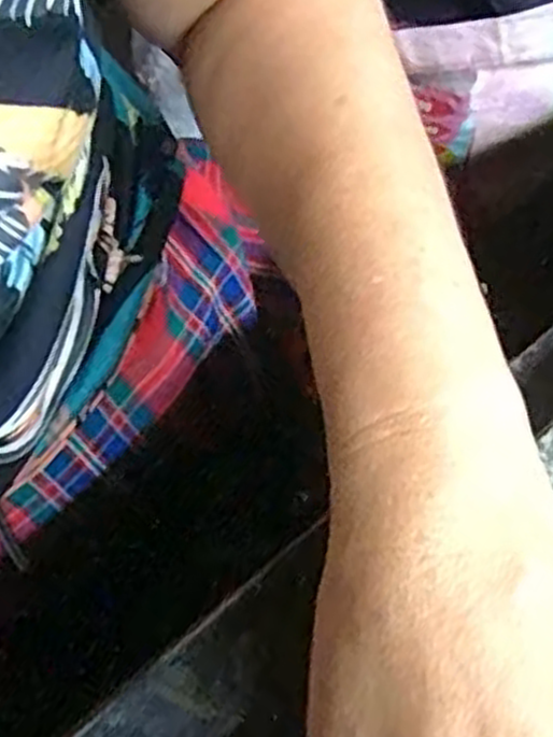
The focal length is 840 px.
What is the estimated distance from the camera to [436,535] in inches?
7.52

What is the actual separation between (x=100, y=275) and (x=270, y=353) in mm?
160

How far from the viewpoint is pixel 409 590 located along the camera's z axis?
7.39 inches

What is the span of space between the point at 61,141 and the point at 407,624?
0.172m

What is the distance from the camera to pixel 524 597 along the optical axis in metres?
0.186

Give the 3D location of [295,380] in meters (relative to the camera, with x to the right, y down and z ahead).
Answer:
(0.011, 0.005, 0.489)

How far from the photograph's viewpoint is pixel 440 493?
195mm

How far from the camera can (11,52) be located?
0.232 metres

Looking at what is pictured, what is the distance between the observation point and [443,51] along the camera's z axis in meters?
0.371

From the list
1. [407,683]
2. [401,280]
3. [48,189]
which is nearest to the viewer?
[407,683]

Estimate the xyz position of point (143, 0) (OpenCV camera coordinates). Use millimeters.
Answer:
(-47, -129, 280)

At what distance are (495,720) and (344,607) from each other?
3.8 centimetres

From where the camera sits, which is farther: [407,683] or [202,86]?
[202,86]

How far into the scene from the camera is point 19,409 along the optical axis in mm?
303

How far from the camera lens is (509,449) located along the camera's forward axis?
208mm

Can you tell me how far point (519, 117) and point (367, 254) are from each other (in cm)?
23.1

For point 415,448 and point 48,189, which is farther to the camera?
point 48,189

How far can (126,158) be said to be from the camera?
1.180 ft

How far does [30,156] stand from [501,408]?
15.6 centimetres

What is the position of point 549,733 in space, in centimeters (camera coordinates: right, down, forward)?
(5.3, 6.9, 17.2)

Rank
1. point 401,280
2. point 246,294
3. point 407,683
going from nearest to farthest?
1. point 407,683
2. point 401,280
3. point 246,294

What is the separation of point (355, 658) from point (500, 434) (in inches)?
2.45

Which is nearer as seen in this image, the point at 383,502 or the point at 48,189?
the point at 383,502
